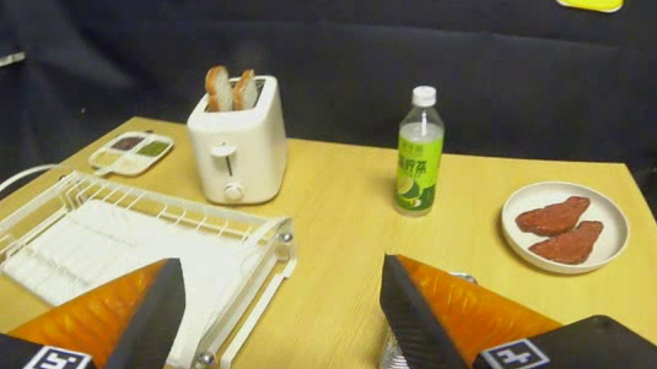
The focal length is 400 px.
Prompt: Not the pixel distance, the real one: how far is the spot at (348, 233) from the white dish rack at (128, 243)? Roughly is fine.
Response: 0.31 metres.

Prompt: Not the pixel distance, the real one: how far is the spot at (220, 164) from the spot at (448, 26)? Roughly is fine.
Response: 0.49 metres.

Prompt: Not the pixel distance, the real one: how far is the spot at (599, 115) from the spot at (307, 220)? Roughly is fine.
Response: 0.66 metres.

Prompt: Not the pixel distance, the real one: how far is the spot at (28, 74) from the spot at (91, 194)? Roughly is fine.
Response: 0.63 metres.

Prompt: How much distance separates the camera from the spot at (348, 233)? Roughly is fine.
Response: 0.56 metres.

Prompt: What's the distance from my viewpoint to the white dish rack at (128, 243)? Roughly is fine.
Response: 0.53 metres.

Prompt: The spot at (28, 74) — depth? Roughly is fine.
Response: 0.87 metres.

